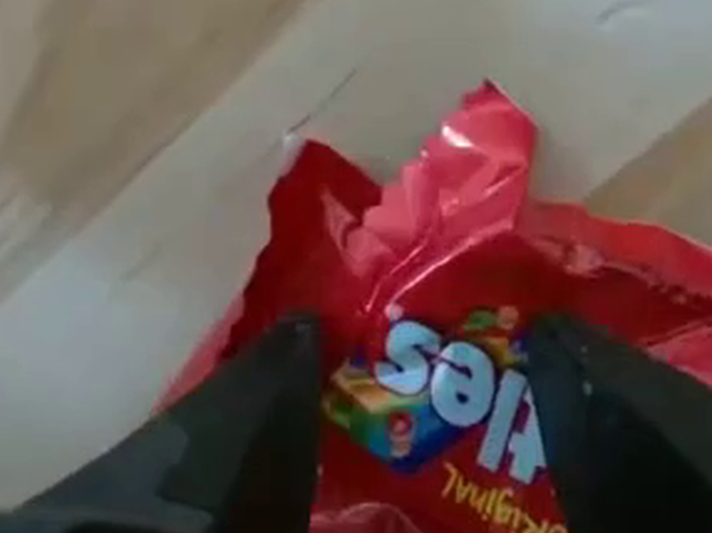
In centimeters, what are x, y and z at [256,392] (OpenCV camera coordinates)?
(-1.0, 1.2, 8.0)

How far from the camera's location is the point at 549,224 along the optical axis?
0.096 metres

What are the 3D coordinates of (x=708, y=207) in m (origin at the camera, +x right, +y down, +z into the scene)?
(0.048, -0.008, 0.109)

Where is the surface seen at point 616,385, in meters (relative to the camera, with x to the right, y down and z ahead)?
(0.026, 0.012, 0.082)

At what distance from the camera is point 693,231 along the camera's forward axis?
11.1cm

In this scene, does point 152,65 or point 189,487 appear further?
point 152,65

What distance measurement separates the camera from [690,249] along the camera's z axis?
98 mm

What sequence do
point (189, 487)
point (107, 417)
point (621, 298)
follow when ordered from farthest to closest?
point (107, 417) > point (621, 298) > point (189, 487)

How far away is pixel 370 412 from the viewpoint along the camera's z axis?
101 mm

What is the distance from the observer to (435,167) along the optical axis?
0.098m

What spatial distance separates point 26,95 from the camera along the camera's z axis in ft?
0.352

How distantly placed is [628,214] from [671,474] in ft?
0.159

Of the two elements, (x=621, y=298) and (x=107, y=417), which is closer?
(x=621, y=298)

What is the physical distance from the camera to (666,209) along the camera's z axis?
11.0 cm

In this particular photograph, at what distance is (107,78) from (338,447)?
0.057 metres

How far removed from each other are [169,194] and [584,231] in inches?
2.20

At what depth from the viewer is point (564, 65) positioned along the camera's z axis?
103mm

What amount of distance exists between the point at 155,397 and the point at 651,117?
8.3 cm

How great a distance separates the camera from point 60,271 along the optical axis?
117 mm

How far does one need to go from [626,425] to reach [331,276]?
39 millimetres

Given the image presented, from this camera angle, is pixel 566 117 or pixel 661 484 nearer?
pixel 661 484

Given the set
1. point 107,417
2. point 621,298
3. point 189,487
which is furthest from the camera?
point 107,417
